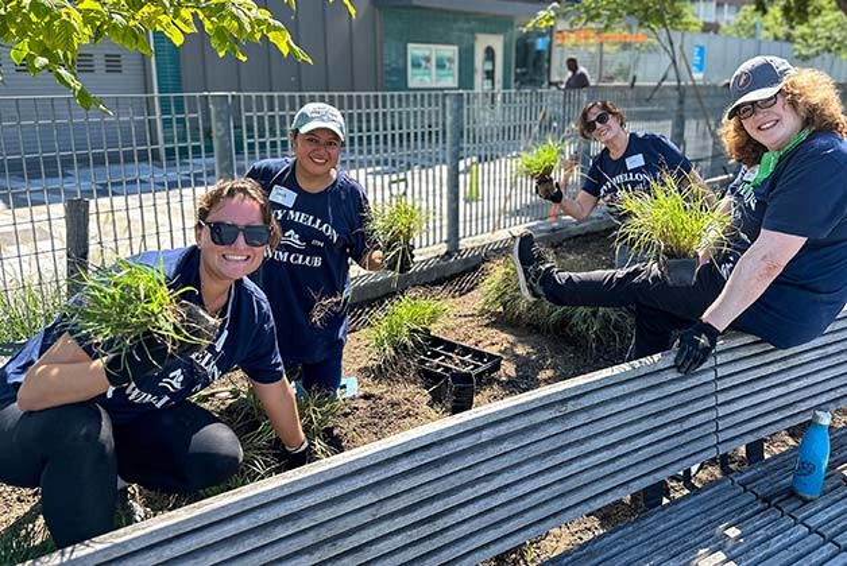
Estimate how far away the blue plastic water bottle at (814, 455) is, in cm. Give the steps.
Edges: (824, 410), (804, 499)
True size ~ 32.4 cm
Apparent size = sqrt((824 - 804)**2 + (499 - 410)**2) = 91 px
Focal length ~ 700 px
Distance from the camera = focal length * true size / apparent size = 700 * 32.4 / 91 = 249.2 cm
